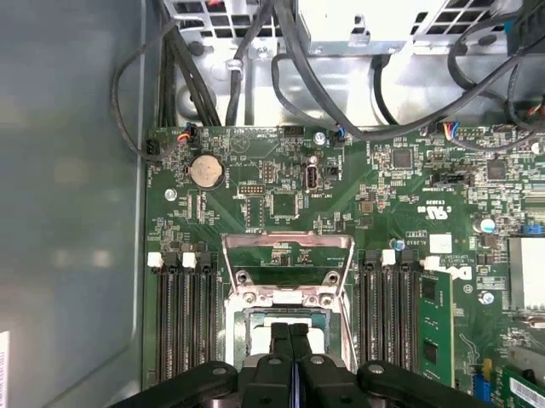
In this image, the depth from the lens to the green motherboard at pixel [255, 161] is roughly 215 millimetres.
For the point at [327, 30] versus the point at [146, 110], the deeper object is the point at [146, 110].
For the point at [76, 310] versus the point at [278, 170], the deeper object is the point at [278, 170].
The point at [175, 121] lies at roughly 235 millimetres from the camera.
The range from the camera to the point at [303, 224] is 210 millimetres.
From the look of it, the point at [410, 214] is 208 millimetres from the camera.
